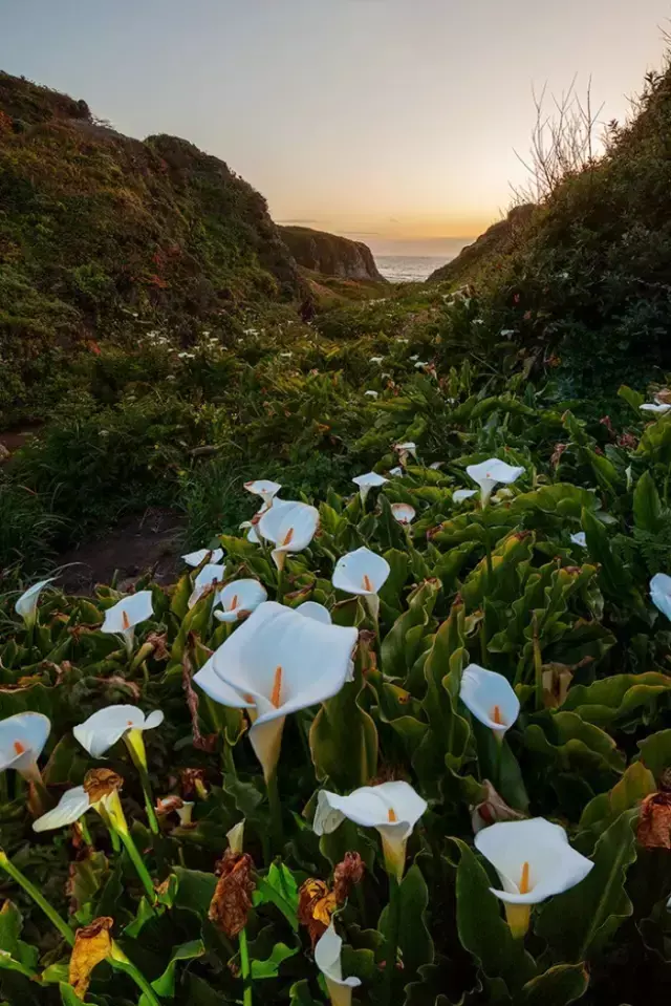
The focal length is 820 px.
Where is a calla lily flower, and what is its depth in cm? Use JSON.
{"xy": [278, 670], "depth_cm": 75.1}
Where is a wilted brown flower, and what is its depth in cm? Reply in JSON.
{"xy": [327, 898], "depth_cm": 73.7}
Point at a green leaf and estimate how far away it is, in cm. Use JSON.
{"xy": [593, 898], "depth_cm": 79.6}
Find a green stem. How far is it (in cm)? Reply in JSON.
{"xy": [538, 666], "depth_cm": 112.6}
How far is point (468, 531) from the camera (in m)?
1.585
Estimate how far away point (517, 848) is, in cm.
69.7
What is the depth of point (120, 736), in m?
0.919
